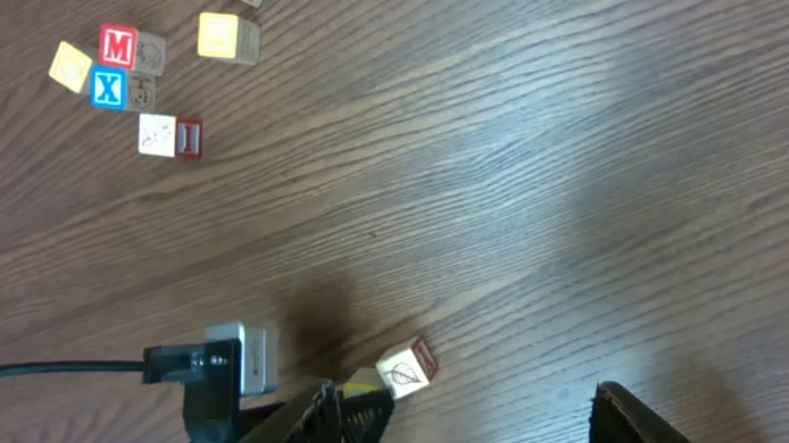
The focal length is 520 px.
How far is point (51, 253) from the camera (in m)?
0.45
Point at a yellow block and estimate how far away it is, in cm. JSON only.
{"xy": [218, 24], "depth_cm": 36.3}
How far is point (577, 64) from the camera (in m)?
0.35
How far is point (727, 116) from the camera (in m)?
0.34
